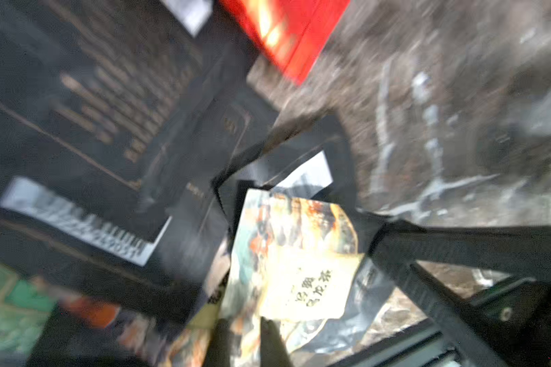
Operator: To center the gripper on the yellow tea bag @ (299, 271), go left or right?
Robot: I'm going with right.
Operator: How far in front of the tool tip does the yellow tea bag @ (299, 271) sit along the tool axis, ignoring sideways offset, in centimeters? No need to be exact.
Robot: 1 cm from the fingertips.
